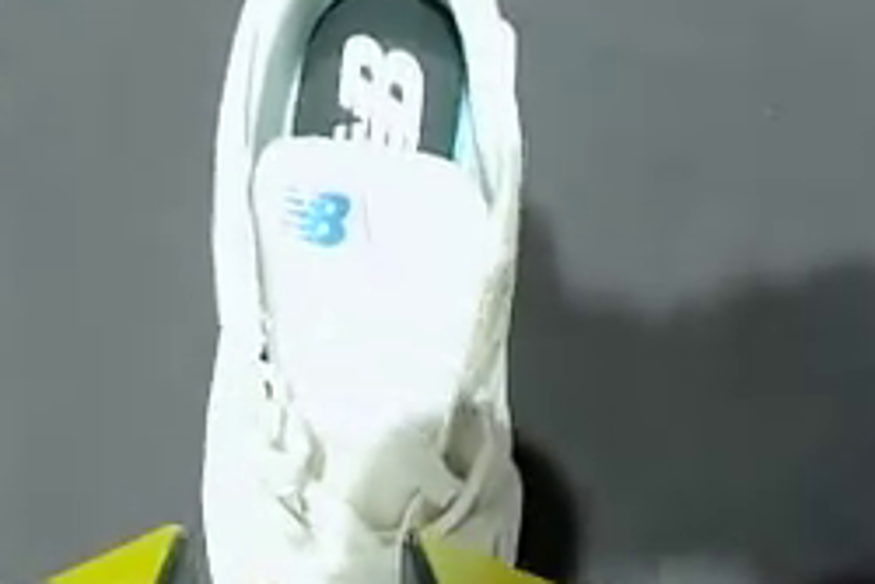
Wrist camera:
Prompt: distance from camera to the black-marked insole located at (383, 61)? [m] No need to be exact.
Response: 0.24 metres.

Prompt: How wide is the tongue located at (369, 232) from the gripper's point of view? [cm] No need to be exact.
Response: 5 centimetres.

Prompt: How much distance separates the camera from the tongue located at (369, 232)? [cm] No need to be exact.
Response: 19 centimetres.

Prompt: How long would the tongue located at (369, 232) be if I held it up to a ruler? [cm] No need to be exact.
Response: 10 centimetres.

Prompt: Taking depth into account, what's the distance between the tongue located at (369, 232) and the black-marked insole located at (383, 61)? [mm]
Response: 78 millimetres.

